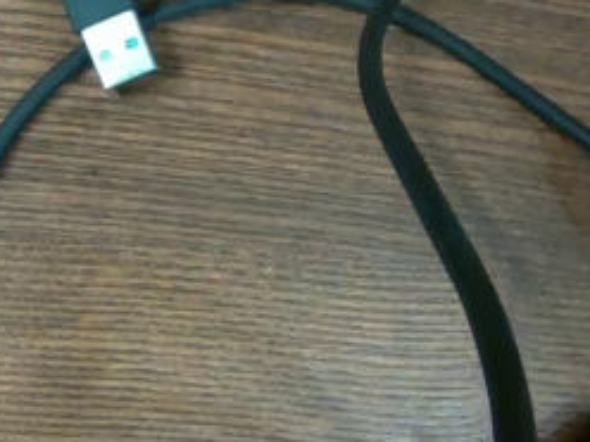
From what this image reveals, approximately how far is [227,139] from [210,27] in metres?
0.03

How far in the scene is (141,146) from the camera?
0.527ft

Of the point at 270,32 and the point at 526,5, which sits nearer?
the point at 270,32

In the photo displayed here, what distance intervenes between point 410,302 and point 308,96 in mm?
51

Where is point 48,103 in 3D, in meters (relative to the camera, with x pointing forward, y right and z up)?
(0.154, -0.051, 0.025)

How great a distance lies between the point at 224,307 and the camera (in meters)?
0.17

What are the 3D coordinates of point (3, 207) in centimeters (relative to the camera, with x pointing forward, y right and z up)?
(15.1, -6.0, 0.3)

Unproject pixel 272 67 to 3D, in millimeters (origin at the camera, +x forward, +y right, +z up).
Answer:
(171, -6, 34)

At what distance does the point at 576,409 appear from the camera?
0.631 ft

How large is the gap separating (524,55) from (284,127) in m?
0.06

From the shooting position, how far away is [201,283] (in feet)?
0.54

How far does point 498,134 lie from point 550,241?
0.03m

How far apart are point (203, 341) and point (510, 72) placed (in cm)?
9.4

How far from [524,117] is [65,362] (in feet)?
0.39

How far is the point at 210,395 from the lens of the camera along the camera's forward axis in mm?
164

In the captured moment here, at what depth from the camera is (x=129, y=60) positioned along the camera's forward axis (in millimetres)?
152

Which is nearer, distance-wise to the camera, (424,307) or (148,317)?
(148,317)

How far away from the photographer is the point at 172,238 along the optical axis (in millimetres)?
162

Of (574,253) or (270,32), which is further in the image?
(574,253)

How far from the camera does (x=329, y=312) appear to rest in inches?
6.82

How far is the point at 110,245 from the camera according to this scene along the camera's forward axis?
0.16m
